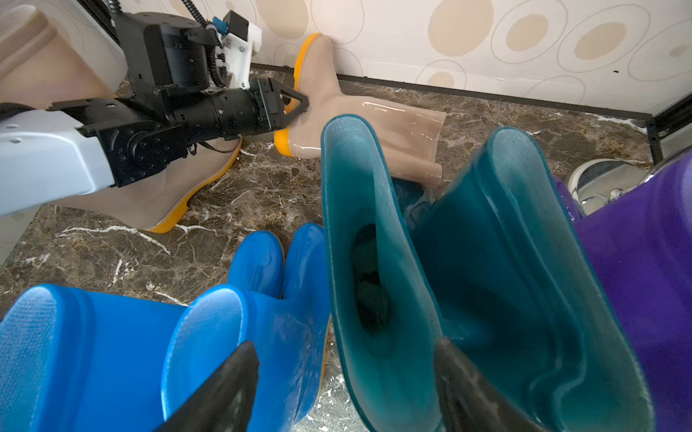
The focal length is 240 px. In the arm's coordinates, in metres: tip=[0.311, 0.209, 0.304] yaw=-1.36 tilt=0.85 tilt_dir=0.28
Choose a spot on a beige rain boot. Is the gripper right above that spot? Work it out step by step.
Beige rain boot: pixel (407, 128)
Where the gripper would land: (361, 328)
Error right in the image ≈ 0.085 m
Error up in the image ≈ 0.296 m
Image right, in the arm's axes = (cos(yaw), sin(yaw)) = (cos(-1.36), sin(-1.36)) = (0.209, -0.978)
Image up, in the arm's axes = (-sin(yaw), cos(yaw)) = (0.978, 0.209)
Move = error right · image right + error up · image up = 0.085 · (0.209, -0.978) + 0.296 · (0.978, 0.209) = (0.307, -0.021) m
New position = tip + move = (0.311, 0.209) + (0.307, -0.021) = (0.618, 0.188) m
Distance to move = √(0.307² + (-0.021)²) = 0.308 m
Lined up (within 0.02 m)? 0.308 ≥ 0.02, so no
